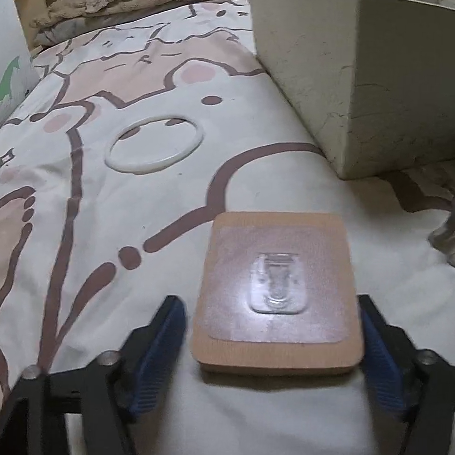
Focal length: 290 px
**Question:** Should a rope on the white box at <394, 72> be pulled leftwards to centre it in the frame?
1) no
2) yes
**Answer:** 2

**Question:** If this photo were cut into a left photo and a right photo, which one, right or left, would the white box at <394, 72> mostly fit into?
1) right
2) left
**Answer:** 1

